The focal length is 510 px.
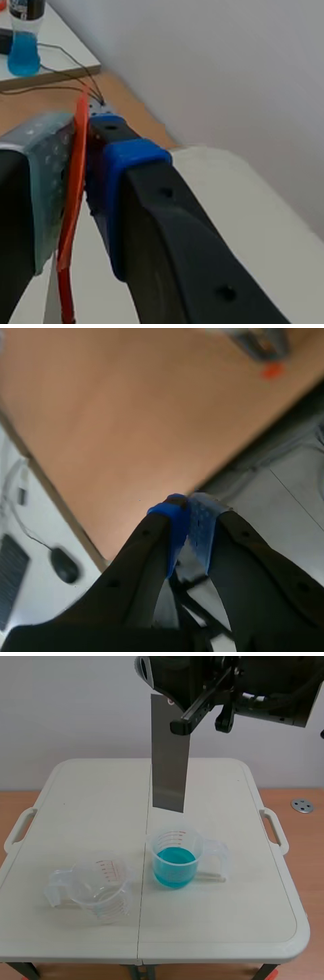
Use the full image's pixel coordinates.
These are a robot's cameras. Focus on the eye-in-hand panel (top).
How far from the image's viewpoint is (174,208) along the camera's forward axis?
86mm

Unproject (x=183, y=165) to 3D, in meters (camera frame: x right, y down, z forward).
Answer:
(0.024, 0.004, 0.627)

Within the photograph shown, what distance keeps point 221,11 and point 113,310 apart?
0.526 m

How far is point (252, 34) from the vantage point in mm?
769

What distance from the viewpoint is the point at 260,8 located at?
741 millimetres

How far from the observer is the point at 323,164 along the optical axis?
72.7 centimetres

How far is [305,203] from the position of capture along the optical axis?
772 mm

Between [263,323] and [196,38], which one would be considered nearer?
[263,323]

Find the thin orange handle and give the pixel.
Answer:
(74, 203)

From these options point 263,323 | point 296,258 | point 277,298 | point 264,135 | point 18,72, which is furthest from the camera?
point 18,72

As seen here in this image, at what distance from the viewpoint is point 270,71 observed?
2.500 ft

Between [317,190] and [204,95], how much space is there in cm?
26.4

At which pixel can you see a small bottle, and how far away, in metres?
(26, 25), 0.982 metres

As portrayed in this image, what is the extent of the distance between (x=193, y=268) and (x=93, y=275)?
1.430 ft

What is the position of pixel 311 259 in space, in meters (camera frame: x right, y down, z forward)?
(0.159, 0.103, 0.563)

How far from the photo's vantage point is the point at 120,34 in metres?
1.076

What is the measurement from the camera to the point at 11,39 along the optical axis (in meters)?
1.063

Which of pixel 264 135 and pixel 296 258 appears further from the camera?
pixel 264 135

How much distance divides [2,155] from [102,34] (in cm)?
108.7
